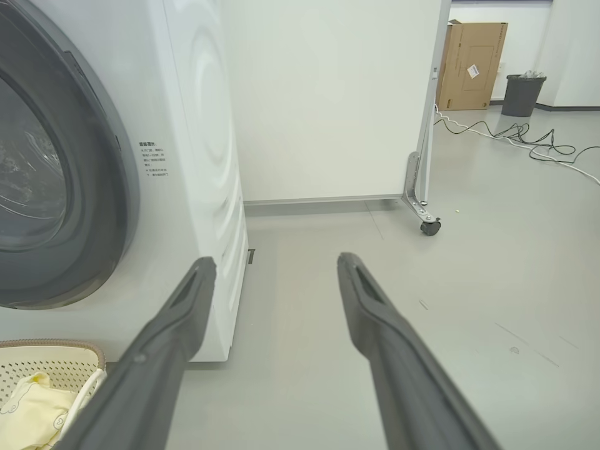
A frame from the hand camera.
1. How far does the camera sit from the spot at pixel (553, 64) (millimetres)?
2721 millimetres.
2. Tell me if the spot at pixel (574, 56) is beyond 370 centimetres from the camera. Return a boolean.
False
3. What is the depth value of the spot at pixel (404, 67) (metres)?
0.973 metres.
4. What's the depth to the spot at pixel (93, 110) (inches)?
13.2 inches.
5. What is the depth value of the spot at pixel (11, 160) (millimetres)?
435 millimetres.
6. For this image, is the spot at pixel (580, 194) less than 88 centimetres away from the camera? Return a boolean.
False
